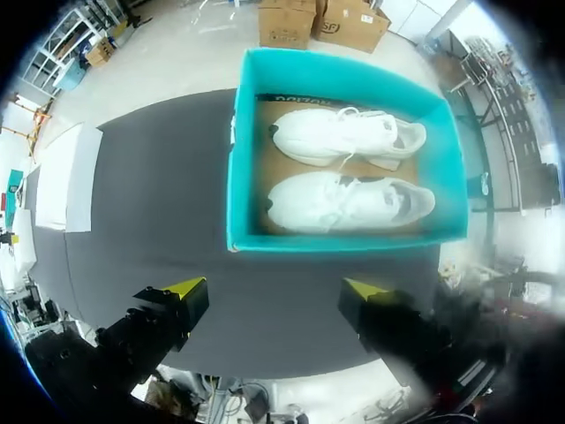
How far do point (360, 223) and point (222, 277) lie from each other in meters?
0.269

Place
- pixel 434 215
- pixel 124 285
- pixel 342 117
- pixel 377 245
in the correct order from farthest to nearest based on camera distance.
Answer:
pixel 124 285, pixel 434 215, pixel 342 117, pixel 377 245

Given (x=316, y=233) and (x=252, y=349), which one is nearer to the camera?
(x=316, y=233)

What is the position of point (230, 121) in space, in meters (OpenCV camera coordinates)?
(-0.095, -0.192, 0.345)

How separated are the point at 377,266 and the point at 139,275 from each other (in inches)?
21.27

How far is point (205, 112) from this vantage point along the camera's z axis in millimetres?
343

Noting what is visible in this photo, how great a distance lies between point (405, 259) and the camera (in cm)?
35.6

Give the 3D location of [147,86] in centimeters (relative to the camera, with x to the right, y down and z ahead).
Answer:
(-39.7, -39.5, 36.6)

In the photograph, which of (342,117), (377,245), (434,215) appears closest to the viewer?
(377,245)

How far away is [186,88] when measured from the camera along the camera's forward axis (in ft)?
1.170

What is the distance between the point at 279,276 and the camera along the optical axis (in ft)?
1.133

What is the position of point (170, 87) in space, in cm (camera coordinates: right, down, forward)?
(-29.0, -34.6, 36.2)

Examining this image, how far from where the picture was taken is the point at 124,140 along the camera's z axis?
0.335m

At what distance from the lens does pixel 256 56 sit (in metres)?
0.206

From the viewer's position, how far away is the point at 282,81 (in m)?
0.275

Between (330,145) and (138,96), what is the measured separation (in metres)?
0.566

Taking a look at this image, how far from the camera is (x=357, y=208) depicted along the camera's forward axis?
24.7 centimetres

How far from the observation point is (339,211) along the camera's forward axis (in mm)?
252

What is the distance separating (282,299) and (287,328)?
7.5 centimetres

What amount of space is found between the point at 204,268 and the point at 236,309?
0.347 feet

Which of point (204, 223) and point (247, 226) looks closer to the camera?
point (247, 226)

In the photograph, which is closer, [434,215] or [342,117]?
[342,117]

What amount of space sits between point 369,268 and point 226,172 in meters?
0.354
